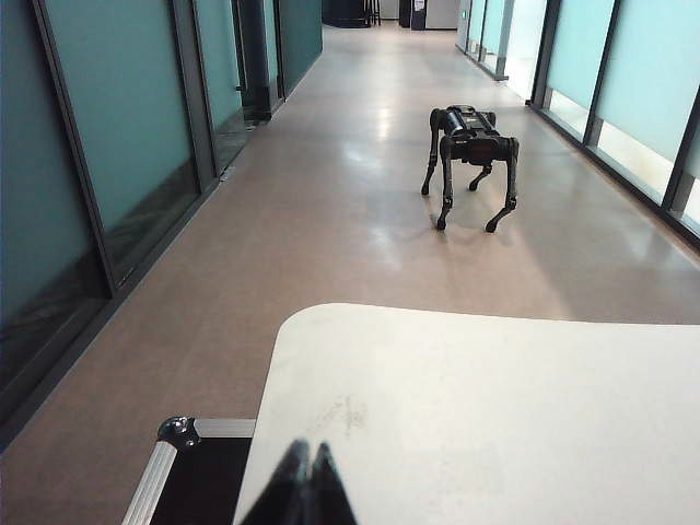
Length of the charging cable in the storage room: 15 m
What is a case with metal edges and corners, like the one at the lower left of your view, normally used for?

Storing and carrying equipment

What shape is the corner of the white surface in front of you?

Rounded

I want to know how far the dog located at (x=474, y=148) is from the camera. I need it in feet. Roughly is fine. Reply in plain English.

Looking through the camera, the dog located at (x=474, y=148) is about 7 ft away.

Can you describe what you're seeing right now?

A black four-legged robot stands in a hallway lined with glass panels, with a white tabletop and part of a metal-edged black case in the foreground.

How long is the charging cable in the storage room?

The charging cable in the storage room is 15 m long.

